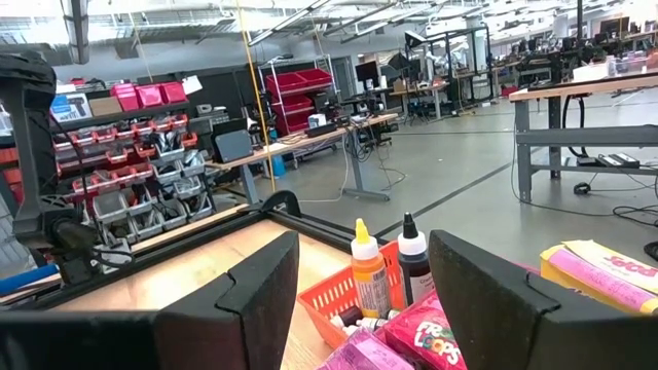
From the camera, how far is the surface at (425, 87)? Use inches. Roughly 228 in from the viewpoint.
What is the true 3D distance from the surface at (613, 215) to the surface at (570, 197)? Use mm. It comes to 351 mm.
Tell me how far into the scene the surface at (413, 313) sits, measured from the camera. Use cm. Looks like 19 cm.
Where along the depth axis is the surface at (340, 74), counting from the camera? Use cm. Estimated at 556 cm.
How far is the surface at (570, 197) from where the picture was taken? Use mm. Close to 2427 mm.
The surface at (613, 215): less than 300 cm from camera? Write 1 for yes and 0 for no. 1
